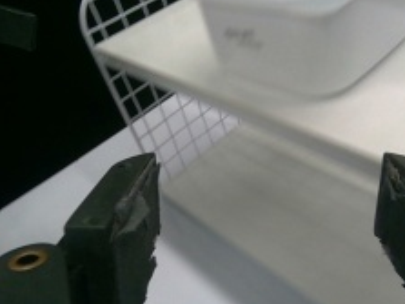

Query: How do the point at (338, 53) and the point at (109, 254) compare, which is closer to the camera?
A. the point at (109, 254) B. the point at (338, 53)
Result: A.
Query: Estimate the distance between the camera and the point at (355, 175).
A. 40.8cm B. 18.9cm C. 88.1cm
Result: A.
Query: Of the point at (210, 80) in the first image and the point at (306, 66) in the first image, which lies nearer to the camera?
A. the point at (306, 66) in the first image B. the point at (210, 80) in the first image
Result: A.
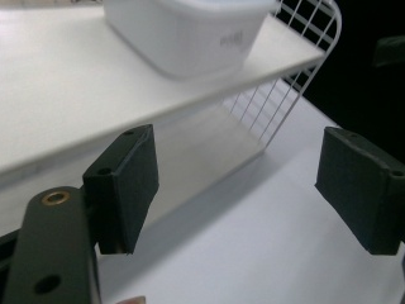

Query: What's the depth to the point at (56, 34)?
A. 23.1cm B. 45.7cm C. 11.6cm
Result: A.
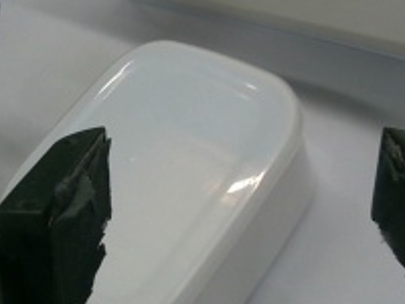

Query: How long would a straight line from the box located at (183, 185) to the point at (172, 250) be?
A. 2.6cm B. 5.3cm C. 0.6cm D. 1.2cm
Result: A.
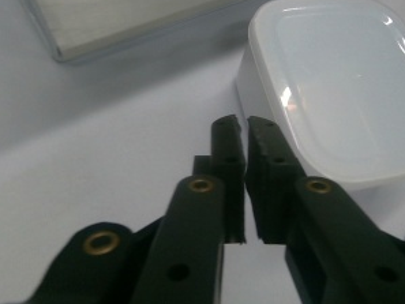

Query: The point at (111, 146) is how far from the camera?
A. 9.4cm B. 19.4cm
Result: B.
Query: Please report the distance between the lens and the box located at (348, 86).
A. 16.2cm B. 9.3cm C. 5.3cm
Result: A.
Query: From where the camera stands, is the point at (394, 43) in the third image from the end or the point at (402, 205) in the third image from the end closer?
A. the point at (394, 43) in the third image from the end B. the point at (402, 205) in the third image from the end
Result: B.
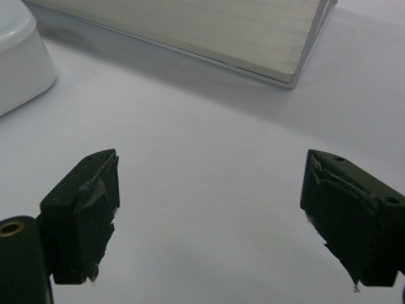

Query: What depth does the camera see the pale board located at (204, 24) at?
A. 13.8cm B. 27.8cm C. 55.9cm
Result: B.
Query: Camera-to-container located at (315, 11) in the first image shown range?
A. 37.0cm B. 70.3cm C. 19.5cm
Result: C.
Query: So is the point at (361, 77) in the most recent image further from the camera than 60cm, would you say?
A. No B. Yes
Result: A.
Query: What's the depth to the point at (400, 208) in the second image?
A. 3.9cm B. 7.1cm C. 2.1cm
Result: B.
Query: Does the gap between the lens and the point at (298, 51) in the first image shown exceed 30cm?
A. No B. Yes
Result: A.
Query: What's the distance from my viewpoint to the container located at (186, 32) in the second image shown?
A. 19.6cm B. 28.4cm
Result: A.
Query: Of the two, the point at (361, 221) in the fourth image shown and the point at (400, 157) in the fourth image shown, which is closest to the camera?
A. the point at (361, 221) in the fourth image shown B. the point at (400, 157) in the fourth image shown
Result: A.
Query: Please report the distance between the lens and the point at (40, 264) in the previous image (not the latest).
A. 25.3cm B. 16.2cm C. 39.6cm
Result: B.
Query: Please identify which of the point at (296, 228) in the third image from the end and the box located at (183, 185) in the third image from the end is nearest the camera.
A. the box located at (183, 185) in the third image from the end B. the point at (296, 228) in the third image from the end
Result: A.
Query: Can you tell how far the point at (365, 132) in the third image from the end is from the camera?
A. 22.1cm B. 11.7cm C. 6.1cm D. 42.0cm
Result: A.
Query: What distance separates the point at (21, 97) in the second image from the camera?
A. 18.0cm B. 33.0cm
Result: A.
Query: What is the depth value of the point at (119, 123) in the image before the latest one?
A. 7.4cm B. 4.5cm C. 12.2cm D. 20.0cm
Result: D.
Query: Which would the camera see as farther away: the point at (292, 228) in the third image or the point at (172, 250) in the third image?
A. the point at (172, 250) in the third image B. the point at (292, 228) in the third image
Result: B.
